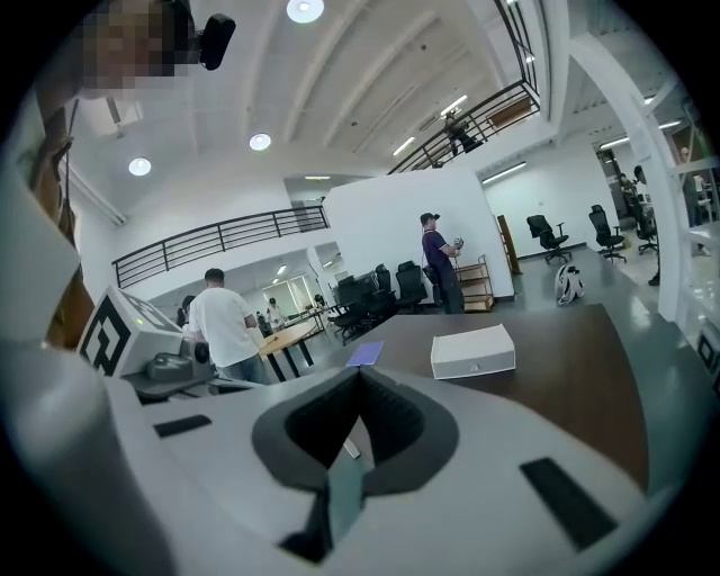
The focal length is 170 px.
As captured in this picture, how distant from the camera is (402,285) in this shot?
10.903 ft

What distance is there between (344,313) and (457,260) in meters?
2.49

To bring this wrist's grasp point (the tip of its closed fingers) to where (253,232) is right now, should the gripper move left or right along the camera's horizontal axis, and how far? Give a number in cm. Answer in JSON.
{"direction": "left", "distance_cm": 285.6}

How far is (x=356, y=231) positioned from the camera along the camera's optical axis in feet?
14.08

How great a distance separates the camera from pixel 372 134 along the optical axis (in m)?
5.45

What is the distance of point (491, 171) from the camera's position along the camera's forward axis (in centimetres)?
314.6

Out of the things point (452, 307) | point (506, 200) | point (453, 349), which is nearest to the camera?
point (453, 349)

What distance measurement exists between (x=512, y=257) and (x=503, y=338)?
386.6cm

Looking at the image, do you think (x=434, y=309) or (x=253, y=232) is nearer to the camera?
(x=434, y=309)

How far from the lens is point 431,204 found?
261.2cm

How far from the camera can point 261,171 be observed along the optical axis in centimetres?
424.6

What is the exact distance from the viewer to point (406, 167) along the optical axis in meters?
4.32

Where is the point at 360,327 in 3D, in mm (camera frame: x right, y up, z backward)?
(15, -951, -3673)

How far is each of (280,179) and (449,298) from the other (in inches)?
224.03

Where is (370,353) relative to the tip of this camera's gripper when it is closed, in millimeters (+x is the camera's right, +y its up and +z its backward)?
(63, -303, -732)

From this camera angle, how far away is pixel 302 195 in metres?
5.80

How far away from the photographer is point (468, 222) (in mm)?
2260

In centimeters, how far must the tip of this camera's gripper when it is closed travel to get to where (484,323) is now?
81.9

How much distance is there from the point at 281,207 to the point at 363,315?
4.03 meters

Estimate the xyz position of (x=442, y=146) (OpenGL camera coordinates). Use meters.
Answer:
(2.065, 3.451, -3.283)

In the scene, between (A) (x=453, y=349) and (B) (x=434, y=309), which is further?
(B) (x=434, y=309)

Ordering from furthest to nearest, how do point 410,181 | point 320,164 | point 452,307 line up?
point 320,164, point 410,181, point 452,307

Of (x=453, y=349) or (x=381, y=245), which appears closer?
(x=453, y=349)

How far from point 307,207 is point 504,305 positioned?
5542 millimetres

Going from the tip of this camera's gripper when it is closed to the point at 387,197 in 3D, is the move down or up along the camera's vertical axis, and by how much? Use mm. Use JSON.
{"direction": "up", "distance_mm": 1850}

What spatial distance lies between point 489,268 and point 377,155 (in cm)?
770.0

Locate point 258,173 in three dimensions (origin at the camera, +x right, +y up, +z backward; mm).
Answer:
(-3119, 3414, -4191)
